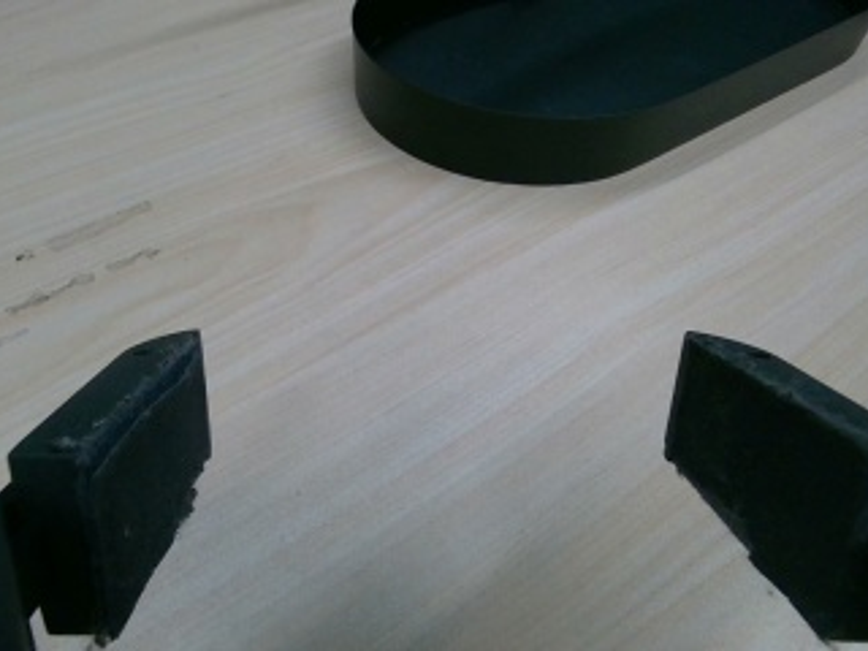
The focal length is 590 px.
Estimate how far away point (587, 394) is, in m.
0.177
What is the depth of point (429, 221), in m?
0.223
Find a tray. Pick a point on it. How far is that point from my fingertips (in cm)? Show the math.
Where the fingertips would meet: pixel (438, 364), depth ≈ 11.4 cm
Tray: pixel (573, 139), depth ≈ 22.1 cm
Ahead = object depth − fingertip depth = 22.1 − 11.4 = 10.7 cm
Right of the fingertips ≈ 6.0 cm
Down from the fingertips ≈ -7.8 cm
Straight-line distance = √(ahead² + right² + down²) = √(10.7² + 6.0² + (-7.8)²) = 14.5 cm
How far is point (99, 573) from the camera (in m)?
0.067
